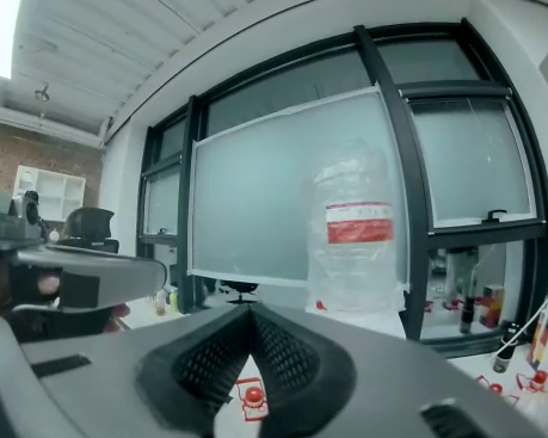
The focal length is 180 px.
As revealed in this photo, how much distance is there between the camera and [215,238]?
1.360 metres

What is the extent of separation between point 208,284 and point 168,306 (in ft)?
1.451

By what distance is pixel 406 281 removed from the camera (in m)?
0.833

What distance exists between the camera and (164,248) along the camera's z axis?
68.84 inches

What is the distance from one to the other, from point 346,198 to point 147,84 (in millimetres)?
2432

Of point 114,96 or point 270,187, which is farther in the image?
point 114,96

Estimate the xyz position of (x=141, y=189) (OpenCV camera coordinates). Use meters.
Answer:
(-1.612, -0.369, 1.837)

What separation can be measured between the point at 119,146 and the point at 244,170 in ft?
6.548

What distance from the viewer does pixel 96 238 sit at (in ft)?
2.316

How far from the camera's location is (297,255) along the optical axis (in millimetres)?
1092

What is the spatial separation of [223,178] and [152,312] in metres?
1.362

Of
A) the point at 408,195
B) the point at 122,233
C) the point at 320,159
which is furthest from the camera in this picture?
the point at 122,233

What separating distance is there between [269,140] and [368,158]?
3.057 ft

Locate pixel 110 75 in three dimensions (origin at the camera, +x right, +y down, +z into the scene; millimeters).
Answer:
(-1774, -1641, 1191)

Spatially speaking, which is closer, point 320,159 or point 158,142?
point 320,159

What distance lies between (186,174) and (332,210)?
1.423m

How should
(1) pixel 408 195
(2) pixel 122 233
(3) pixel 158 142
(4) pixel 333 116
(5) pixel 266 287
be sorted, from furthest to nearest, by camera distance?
(3) pixel 158 142 → (2) pixel 122 233 → (5) pixel 266 287 → (4) pixel 333 116 → (1) pixel 408 195

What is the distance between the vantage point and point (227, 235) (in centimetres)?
131.3

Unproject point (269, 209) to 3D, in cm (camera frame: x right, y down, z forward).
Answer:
(-3.0, -6.3, 119.2)

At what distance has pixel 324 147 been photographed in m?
1.068

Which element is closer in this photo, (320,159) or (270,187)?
(320,159)

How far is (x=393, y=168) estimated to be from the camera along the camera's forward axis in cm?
90.2

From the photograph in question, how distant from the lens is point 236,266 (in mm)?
1263
